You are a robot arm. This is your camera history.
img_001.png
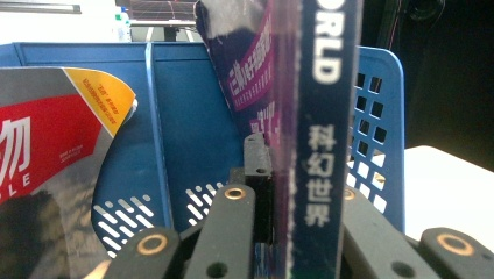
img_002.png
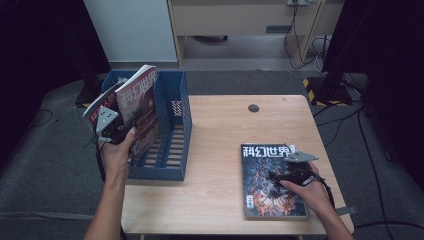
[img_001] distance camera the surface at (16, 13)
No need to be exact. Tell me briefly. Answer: 40 inches.
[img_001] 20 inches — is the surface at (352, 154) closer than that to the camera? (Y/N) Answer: Y
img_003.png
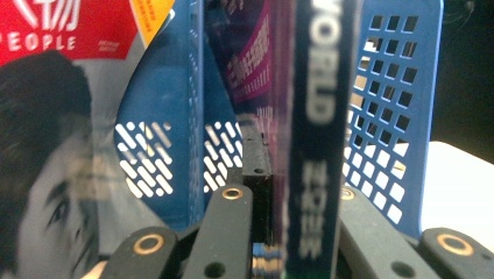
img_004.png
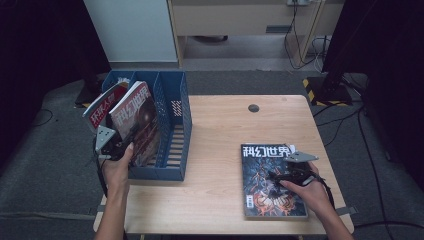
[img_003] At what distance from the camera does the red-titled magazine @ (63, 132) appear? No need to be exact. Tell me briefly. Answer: Approximately 5 inches.
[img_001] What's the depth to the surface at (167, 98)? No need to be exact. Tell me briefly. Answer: About 8 inches from the camera.
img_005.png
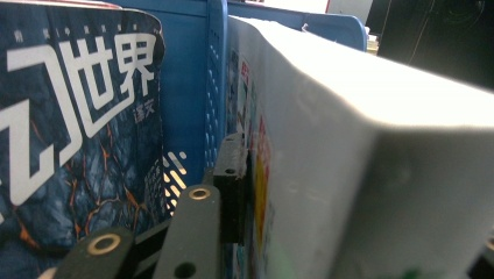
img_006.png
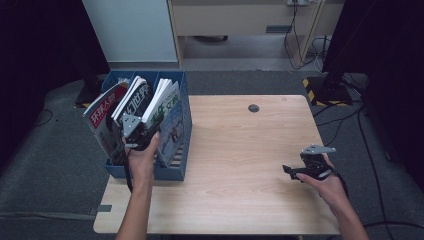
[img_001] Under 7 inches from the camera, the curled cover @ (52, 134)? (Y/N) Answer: Y
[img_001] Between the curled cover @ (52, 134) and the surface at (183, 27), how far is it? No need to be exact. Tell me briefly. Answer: It comes to 67 inches.
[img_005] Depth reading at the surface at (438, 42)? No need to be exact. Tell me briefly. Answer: The camera is 51 inches from the surface at (438, 42).
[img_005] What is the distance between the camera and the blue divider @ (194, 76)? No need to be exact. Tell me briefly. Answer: The camera is 8 inches from the blue divider @ (194, 76).
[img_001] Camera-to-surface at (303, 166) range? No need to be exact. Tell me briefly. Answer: That's 2 inches.
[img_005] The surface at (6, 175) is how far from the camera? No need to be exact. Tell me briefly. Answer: 3 inches.
